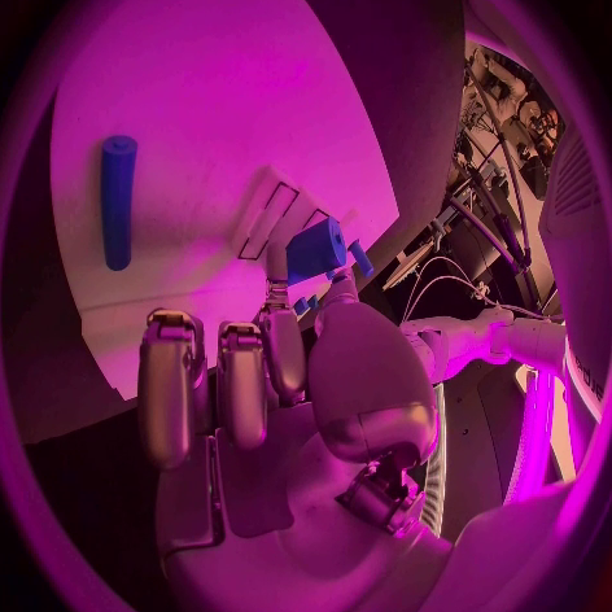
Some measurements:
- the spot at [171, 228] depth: 8.0 centimetres
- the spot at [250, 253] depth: 12.4 centimetres
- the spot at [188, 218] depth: 8.4 centimetres
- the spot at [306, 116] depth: 7.7 centimetres
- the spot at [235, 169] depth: 8.1 centimetres
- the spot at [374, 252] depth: 37.8 centimetres
